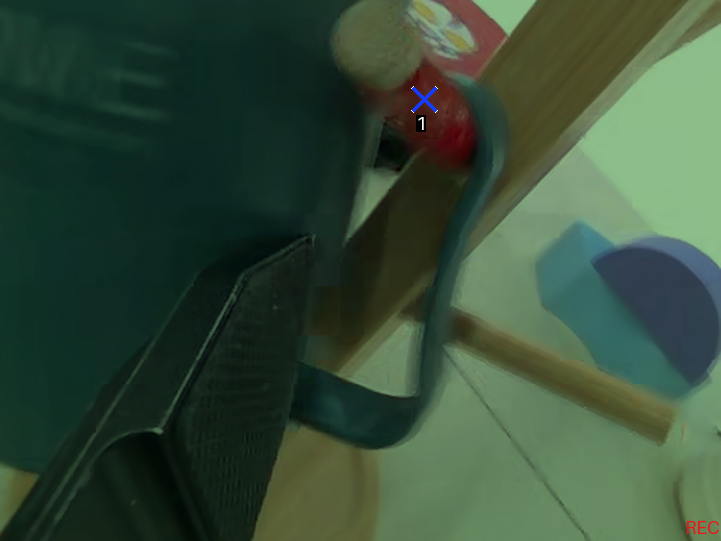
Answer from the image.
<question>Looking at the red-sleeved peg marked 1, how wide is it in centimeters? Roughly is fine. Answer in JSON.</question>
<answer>{"estimate_cm": 1}</answer>
